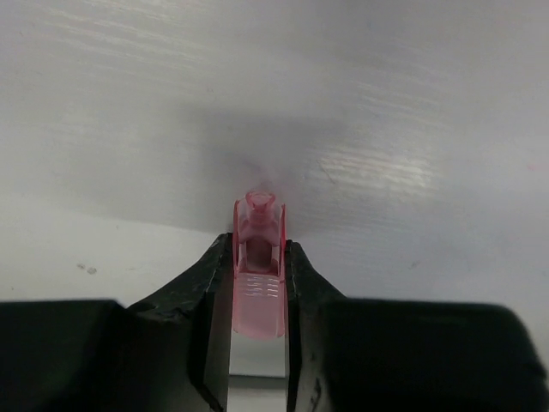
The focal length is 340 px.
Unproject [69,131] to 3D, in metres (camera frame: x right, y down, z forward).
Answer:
(-0.077, -0.029, 0.125)

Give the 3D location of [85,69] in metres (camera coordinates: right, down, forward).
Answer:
(-0.065, -0.048, 0.114)

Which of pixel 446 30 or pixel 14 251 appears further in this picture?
pixel 14 251

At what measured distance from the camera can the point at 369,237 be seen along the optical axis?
6.38 inches

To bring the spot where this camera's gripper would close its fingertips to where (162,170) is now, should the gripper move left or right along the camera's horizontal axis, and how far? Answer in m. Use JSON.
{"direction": "left", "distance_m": 0.039}

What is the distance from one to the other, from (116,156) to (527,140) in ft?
0.55

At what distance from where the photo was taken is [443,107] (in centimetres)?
12.8

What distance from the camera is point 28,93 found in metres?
0.12

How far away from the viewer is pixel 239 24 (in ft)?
0.36

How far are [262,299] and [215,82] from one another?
9.7 centimetres

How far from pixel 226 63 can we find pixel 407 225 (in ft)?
0.35

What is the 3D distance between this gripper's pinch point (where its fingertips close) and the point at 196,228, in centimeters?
3.0

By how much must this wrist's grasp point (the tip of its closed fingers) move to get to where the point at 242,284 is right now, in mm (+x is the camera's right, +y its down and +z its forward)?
(-9, 18, 6)

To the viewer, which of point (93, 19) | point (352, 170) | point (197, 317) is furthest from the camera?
point (352, 170)

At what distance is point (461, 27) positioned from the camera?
113mm

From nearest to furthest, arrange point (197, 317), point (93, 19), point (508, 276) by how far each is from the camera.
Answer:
1. point (197, 317)
2. point (93, 19)
3. point (508, 276)

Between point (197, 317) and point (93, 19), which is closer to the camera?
point (197, 317)

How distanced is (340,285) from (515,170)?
0.10 m

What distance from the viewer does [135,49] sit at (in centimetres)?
11.2

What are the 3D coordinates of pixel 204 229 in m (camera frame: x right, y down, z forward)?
(-0.032, 0.009, 0.154)

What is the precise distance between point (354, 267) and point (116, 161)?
0.398ft

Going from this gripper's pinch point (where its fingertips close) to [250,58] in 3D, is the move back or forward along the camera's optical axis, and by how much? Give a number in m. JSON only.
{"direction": "back", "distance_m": 0.034}

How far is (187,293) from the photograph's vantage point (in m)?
0.09

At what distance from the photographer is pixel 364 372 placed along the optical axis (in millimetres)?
32

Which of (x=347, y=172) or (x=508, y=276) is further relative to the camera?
(x=508, y=276)

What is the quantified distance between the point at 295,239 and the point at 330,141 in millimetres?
50

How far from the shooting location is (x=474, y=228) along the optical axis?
16.3cm
